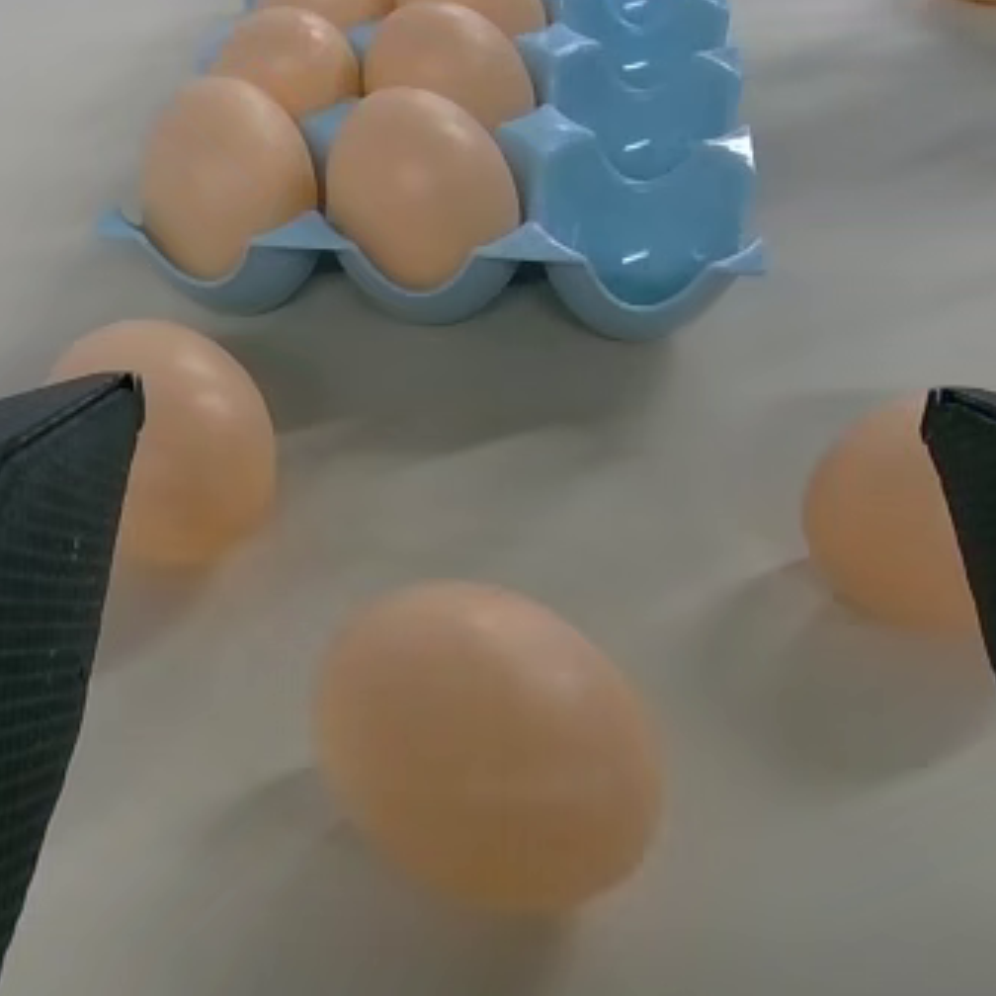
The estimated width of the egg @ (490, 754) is 0.05m.
